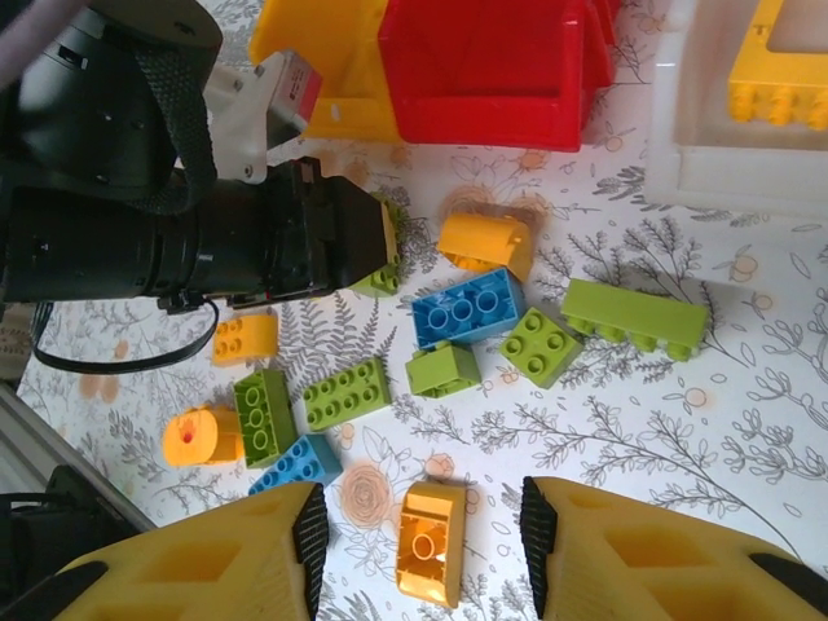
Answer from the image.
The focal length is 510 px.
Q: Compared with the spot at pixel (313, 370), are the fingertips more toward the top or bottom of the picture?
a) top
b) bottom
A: b) bottom
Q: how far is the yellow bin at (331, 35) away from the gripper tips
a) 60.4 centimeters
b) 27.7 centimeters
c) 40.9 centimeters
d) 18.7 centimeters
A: c) 40.9 centimeters
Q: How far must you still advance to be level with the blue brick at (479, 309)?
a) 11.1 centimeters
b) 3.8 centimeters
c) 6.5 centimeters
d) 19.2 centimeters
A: d) 19.2 centimeters
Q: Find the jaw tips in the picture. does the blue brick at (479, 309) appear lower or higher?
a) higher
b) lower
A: a) higher
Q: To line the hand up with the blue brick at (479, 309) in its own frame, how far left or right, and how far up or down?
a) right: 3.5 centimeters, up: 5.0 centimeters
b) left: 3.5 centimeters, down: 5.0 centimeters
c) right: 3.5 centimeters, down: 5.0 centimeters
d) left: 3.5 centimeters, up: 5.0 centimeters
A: c) right: 3.5 centimeters, down: 5.0 centimeters
